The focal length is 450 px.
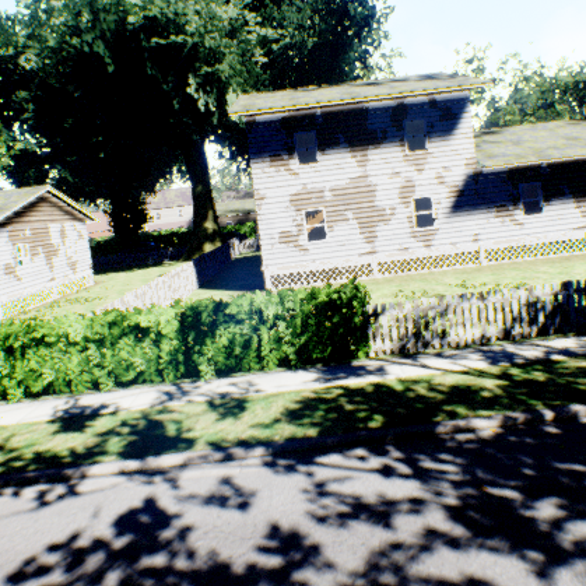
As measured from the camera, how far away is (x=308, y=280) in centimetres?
2281

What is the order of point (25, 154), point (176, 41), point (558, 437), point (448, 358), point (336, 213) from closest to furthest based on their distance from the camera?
point (558, 437), point (448, 358), point (336, 213), point (176, 41), point (25, 154)

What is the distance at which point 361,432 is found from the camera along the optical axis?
7.48 m

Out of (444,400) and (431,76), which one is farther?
(431,76)

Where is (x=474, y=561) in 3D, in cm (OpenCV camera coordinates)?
(186, 269, 494)

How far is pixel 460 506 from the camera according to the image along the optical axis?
18.8ft

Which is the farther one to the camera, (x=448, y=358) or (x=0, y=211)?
(x=0, y=211)

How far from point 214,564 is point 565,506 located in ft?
13.3

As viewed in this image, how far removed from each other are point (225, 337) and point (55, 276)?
21.2 m

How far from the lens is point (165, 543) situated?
5831 millimetres

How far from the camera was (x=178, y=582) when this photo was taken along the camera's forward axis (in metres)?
5.22

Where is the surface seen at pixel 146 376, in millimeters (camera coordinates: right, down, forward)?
(-3434, 1887, 10924)

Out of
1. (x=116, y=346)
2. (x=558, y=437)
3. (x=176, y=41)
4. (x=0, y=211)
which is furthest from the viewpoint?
(x=176, y=41)

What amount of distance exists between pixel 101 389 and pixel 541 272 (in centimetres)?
1642

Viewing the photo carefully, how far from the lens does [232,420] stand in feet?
27.9

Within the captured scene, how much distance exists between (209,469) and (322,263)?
14.1m

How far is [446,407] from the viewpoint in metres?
7.90

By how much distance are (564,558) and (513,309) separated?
670 centimetres

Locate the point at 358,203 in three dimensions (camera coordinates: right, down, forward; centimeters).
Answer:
(303, -419, 2012)

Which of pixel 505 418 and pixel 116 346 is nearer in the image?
pixel 505 418

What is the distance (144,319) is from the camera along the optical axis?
1029 centimetres

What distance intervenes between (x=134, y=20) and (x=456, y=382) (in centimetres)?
2892

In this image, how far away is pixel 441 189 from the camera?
19945 mm
